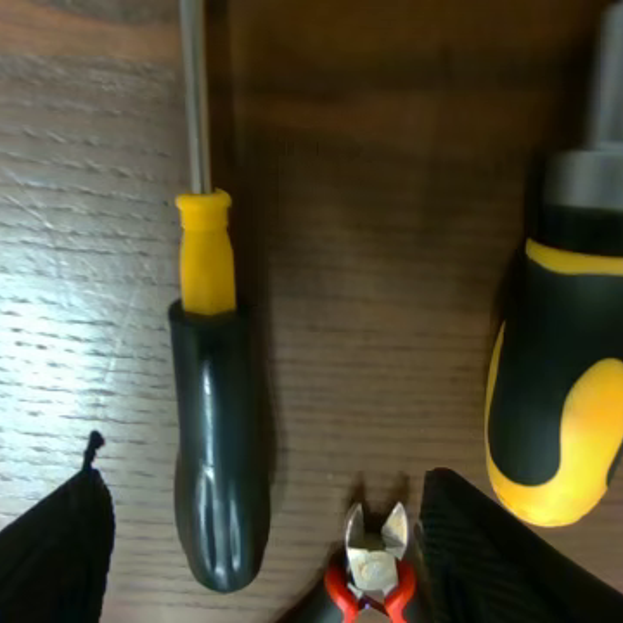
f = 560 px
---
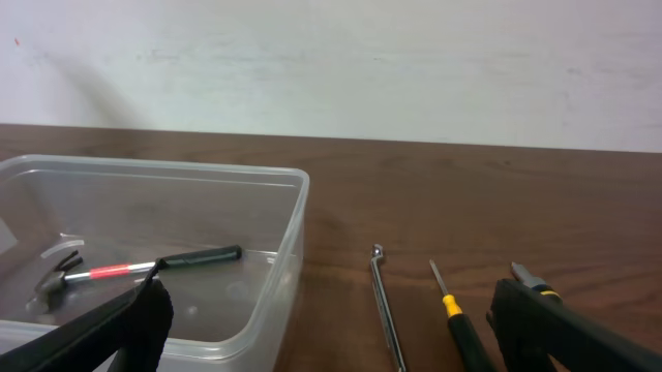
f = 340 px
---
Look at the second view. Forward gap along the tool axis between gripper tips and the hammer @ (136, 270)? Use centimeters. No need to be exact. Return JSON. {"answer_cm": 20}
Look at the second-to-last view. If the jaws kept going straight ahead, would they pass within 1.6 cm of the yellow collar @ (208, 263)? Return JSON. {"answer": false}
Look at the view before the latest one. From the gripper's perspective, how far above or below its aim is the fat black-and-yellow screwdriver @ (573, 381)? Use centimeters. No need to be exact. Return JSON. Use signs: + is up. {"up_cm": 1}
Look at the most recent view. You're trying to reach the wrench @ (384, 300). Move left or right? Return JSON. {"answer": "right"}
